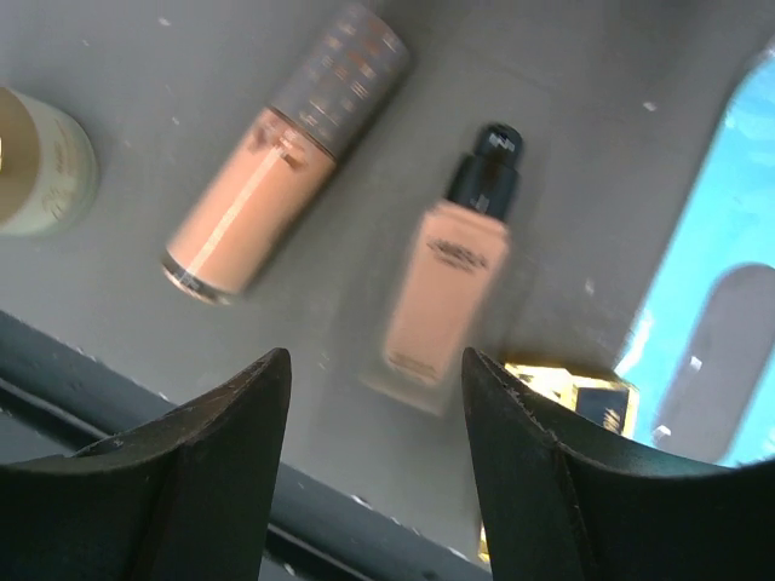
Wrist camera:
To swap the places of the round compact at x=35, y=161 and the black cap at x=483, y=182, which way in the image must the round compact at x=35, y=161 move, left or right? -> Right.
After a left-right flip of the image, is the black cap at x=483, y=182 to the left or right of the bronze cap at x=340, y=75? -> Left.
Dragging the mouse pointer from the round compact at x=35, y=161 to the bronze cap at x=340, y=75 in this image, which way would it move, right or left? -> Right.
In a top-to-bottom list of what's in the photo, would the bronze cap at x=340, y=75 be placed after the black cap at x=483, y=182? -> No.
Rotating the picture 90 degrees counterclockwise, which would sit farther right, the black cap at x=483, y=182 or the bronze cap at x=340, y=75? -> The black cap.
